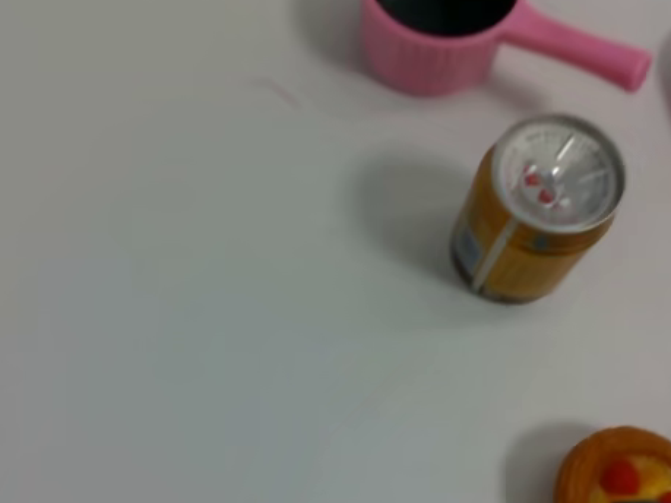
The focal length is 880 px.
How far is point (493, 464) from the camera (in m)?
0.44
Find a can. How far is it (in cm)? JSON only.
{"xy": [547, 189], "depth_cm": 39.1}
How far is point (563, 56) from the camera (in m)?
0.45
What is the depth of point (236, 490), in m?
0.44
